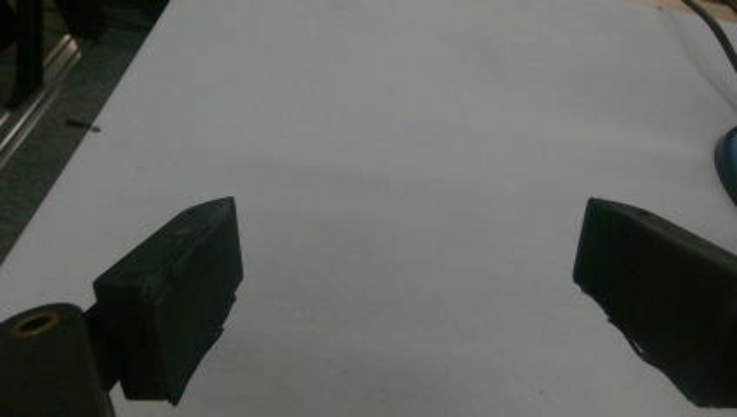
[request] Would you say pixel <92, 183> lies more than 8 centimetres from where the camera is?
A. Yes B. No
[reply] A
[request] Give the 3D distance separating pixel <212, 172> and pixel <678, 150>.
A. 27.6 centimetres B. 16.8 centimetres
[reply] A
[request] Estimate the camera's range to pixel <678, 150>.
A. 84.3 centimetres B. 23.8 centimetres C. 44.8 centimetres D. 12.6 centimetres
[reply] B
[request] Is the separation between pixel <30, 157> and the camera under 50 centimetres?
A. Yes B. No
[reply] B
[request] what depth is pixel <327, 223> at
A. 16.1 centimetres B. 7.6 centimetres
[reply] A
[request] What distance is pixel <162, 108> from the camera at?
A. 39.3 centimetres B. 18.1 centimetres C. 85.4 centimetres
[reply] B
